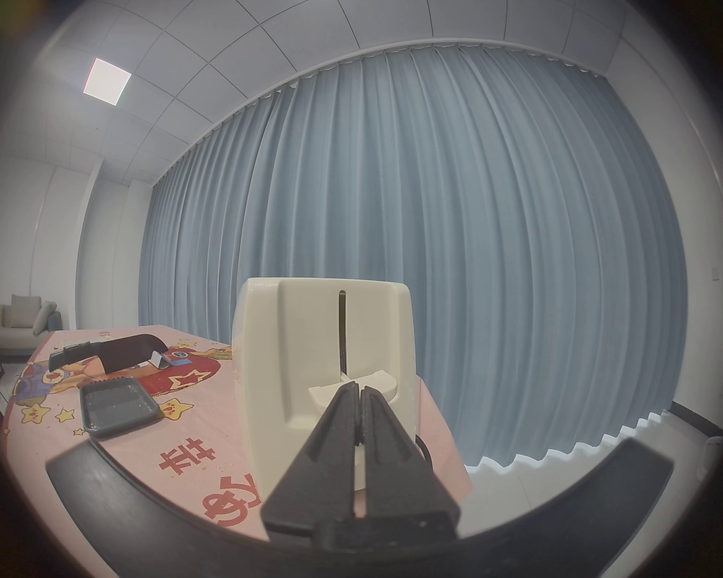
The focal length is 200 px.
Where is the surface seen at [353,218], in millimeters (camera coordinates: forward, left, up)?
(936, 35, 350)

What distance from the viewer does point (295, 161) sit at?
1085 mm

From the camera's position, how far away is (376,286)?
131 millimetres

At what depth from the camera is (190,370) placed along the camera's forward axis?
0.955 feet

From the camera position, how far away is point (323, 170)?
3.271 ft

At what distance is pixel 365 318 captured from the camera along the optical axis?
0.12m

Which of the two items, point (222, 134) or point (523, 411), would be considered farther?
point (222, 134)

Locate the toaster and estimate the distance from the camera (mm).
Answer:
(301, 354), 100 mm

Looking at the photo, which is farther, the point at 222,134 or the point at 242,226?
the point at 222,134

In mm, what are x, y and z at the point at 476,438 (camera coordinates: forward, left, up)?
(729, -568, -735)

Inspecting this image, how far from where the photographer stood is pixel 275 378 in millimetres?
91

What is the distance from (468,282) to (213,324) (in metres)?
1.69

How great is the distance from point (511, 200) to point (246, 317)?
43.00 inches

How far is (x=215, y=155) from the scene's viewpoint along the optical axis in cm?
143.5

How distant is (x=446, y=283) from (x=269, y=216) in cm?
106.3

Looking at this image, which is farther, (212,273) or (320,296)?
(212,273)

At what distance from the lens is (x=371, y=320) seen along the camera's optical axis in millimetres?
125

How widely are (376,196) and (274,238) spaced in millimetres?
641
